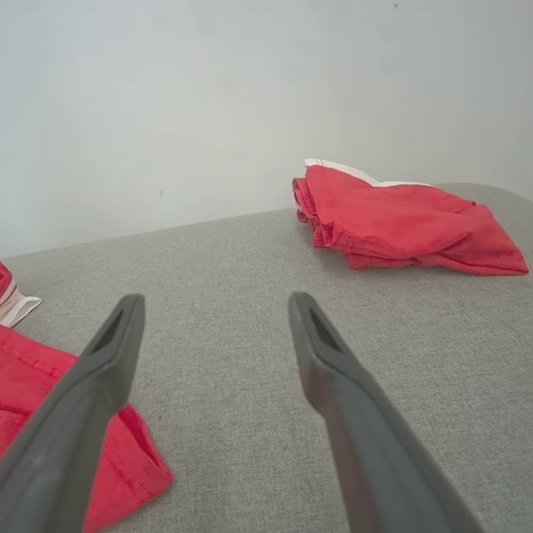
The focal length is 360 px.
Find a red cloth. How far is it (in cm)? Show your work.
Position in the image: (395, 226)
Opposite edges: (299, 209), (519, 251)
Apparent size = √((519 - 299)² + (251 - 209)²) = 224 px
Physical size ≈ 16.8 cm
Depth = focal length × physical size / apparent size = 360 × 16.8 / 224 = 27.0 cm
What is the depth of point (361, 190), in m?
0.340
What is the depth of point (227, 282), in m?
0.306
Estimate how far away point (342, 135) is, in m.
0.537
